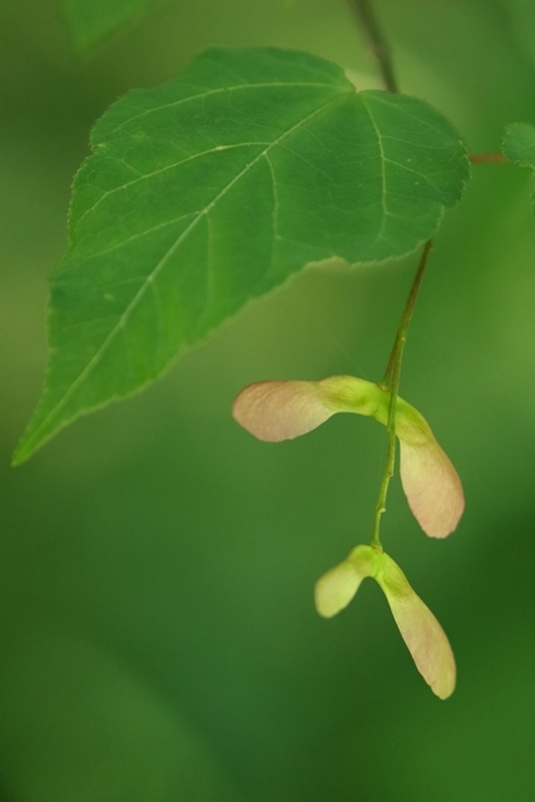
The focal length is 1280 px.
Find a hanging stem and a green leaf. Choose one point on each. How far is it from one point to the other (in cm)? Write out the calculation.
Hanging stem: at (394, 387), depth ≈ 17.0 cm
Green leaf: at (229, 211), depth ≈ 16.1 cm
Difference in the image plane ≈ 3.1 cm
Depth difference = 17.0 − 16.1 = 0.9 cm
Distance = √(difference in the image plane² + depth difference²) = √(3.1² + 0.9²) = 3.2 cm
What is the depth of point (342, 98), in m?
0.190
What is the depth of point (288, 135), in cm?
17.7
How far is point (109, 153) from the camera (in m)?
0.171
